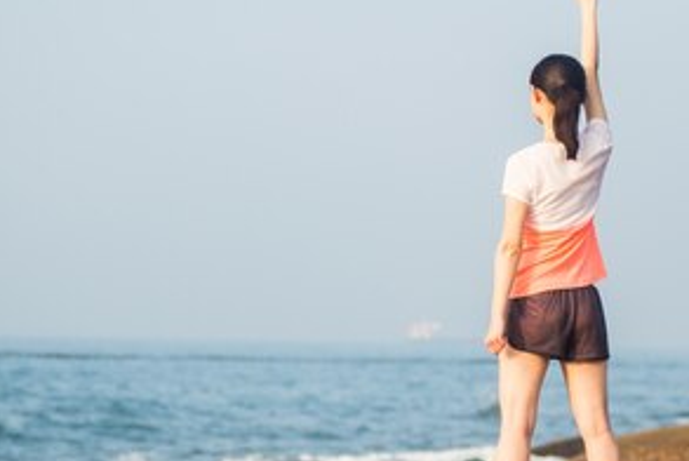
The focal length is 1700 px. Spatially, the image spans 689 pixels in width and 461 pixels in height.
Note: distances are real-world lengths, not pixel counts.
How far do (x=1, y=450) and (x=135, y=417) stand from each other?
11.3 meters

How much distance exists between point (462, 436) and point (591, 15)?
143ft

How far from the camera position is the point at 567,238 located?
6818mm

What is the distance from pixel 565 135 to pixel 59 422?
4145cm

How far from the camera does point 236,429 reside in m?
49.8

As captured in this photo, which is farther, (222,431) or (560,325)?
(222,431)

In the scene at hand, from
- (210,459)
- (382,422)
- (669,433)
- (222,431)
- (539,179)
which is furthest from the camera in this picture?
(382,422)

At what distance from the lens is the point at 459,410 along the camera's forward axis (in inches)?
2593

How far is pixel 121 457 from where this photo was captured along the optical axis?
3712 centimetres

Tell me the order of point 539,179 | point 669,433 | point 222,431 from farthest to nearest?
point 222,431 → point 669,433 → point 539,179

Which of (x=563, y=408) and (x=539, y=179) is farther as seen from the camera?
(x=563, y=408)

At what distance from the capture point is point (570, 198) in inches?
268

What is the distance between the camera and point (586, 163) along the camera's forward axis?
6.81 metres

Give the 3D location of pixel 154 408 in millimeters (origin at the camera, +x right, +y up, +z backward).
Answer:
(-6268, -5847, -55605)

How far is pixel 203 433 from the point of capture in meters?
46.5

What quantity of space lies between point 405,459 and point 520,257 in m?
30.2

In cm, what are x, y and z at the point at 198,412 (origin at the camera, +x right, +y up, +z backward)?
(-487, -609, -5651)

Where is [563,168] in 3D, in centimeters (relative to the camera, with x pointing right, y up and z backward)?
(86, 25, -676)

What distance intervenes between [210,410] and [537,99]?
52.6 meters

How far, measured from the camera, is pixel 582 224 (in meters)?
6.84

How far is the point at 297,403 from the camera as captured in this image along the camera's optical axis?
2672 inches

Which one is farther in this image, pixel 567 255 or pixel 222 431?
pixel 222 431

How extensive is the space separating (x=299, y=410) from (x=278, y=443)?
1767 cm
